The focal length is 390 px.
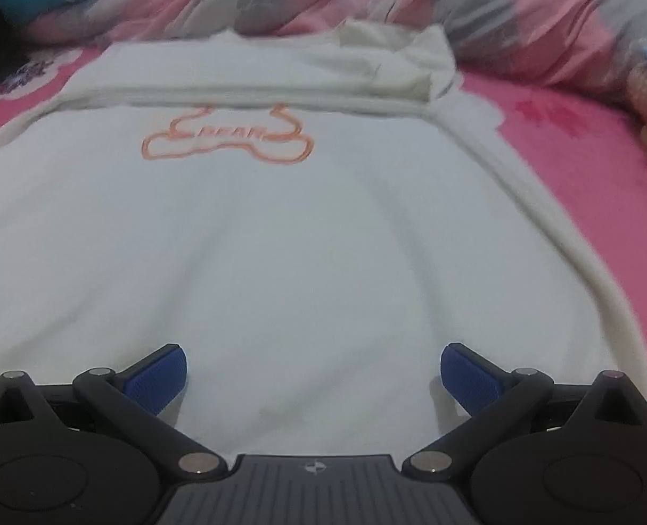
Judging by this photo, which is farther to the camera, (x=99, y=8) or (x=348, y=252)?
(x=99, y=8)

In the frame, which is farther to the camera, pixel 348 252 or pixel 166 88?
pixel 166 88

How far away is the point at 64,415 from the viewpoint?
0.075m

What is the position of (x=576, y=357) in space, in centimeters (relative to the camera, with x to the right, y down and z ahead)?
(12.3, 4.7, 16.2)

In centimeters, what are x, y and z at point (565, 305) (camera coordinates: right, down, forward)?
(12.8, 2.3, 18.3)

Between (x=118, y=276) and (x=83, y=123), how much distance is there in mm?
228

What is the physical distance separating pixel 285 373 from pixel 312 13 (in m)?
0.529

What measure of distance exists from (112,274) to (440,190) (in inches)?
8.02

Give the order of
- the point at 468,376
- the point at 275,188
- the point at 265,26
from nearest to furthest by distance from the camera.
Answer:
the point at 468,376
the point at 275,188
the point at 265,26

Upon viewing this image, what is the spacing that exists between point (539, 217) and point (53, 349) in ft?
0.926

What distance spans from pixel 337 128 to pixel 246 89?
4.24 inches

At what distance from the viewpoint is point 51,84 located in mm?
422

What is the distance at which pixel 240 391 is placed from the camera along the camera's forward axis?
0.153m

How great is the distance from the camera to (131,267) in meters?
0.194

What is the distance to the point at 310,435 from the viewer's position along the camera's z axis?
142mm

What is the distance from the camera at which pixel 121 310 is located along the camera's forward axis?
174 mm

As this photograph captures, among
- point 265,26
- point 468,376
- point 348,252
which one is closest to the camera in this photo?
point 468,376

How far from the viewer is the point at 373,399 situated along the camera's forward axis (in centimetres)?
15.3

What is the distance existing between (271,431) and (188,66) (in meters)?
0.395

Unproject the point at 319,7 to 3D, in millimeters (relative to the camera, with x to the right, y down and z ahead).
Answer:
(-5, -372, 495)

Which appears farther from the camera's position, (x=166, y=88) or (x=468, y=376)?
(x=166, y=88)

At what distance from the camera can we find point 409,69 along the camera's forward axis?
380 mm

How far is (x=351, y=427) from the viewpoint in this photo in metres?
0.145
